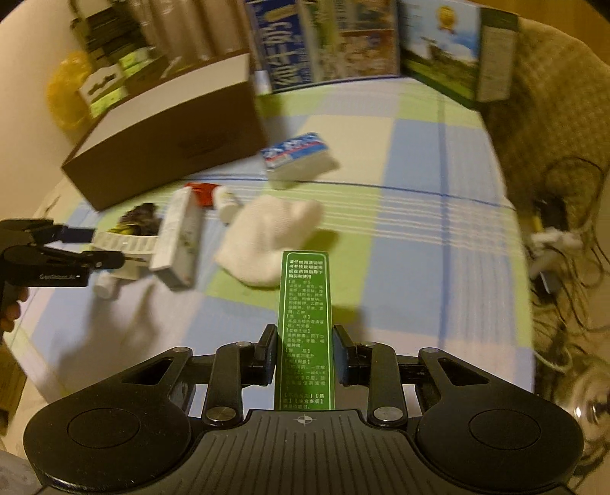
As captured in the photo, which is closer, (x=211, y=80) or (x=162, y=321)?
(x=162, y=321)

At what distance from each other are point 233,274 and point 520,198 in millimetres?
765

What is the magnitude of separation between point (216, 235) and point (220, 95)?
0.187m

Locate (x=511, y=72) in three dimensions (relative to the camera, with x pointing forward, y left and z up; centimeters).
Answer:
(33.6, -39.0, 36.1)

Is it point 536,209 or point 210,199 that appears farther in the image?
point 536,209

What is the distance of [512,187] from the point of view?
594 millimetres

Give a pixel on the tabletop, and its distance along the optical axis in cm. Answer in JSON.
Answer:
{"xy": [439, 267], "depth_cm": 25.1}

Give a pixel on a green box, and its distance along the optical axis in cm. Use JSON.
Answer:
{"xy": [306, 328], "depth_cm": 12.6}

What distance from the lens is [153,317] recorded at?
27.2 cm

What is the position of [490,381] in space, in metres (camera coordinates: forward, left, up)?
(0.063, -0.052, -0.033)

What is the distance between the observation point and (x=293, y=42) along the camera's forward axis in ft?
1.426

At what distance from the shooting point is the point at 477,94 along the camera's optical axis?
0.368 m

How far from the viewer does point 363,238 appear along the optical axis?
0.938 ft

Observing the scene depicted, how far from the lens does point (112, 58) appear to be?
1.207 metres

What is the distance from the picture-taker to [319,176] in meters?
0.352

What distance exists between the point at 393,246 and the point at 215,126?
0.285m

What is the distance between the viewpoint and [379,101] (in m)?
0.447

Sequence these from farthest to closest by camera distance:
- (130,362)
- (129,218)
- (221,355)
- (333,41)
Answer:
(333,41)
(129,218)
(130,362)
(221,355)

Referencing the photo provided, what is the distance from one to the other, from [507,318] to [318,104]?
1.511 feet
